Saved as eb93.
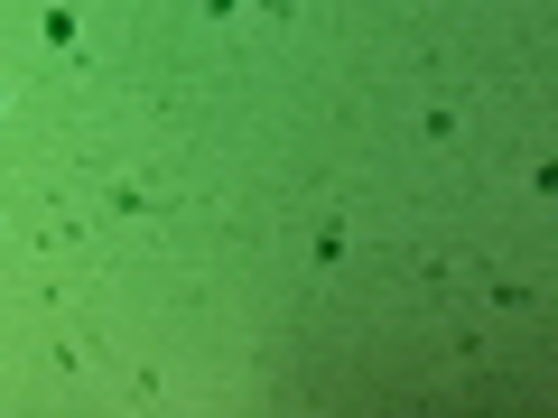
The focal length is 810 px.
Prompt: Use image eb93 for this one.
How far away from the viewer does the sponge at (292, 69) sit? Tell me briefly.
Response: Roughly 3.2 inches.

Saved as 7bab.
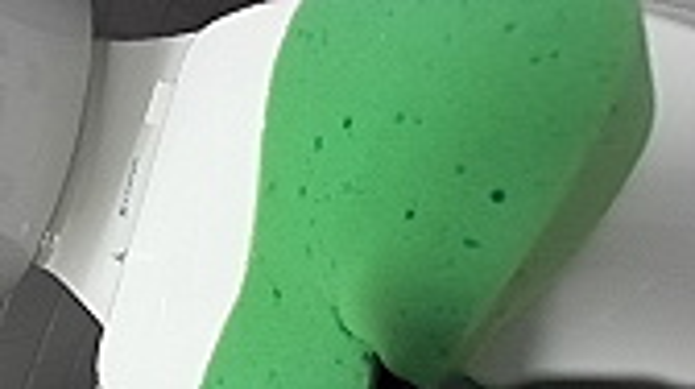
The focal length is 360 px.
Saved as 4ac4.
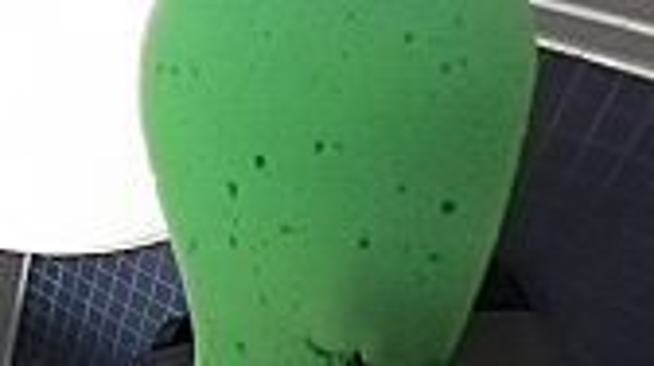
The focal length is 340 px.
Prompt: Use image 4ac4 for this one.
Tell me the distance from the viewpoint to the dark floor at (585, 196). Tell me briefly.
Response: Close to 20.6 inches.

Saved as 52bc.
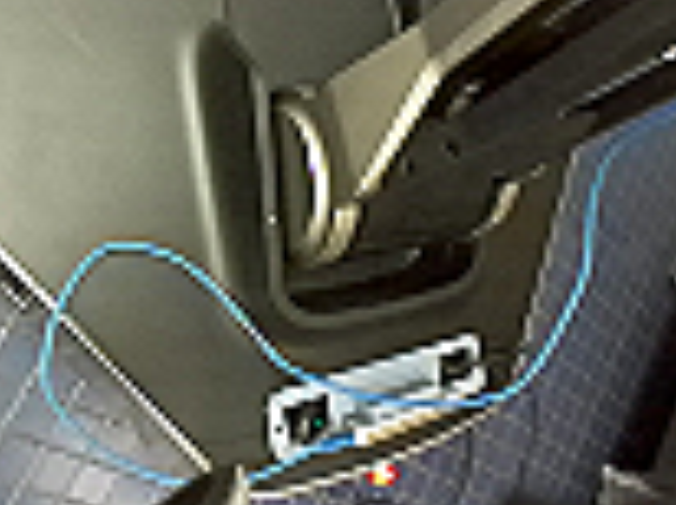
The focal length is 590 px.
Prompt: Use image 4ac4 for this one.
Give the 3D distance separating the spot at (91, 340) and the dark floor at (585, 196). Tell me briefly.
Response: I'd say 43.9 inches.

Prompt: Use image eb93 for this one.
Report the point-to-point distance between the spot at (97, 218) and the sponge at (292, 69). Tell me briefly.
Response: It's about 1.1 inches.

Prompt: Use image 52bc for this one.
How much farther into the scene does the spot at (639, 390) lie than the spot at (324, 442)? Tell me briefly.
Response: Just about 36.6 inches.

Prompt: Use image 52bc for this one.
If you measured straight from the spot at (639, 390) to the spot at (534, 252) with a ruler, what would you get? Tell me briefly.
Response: Close to 38.6 inches.

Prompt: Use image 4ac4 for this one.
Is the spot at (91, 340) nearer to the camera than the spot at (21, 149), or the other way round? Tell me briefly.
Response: Should be the spot at (21, 149).

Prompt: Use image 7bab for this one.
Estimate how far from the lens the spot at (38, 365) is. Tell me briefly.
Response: Estimated at 23.9 inches.

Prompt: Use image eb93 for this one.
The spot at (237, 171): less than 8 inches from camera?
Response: yes

